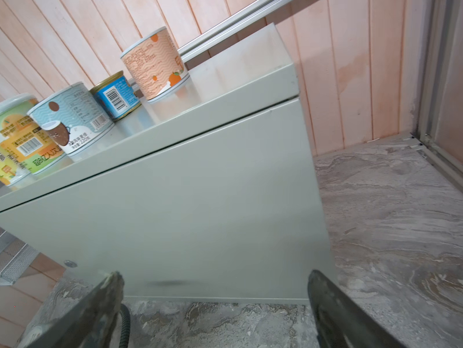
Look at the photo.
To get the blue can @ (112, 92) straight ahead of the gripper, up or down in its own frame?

up

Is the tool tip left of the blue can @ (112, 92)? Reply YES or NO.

NO

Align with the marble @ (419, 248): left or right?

right

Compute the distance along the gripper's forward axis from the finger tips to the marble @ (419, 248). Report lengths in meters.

0.157

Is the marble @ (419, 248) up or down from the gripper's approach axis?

down

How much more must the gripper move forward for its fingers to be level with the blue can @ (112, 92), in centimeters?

23.7

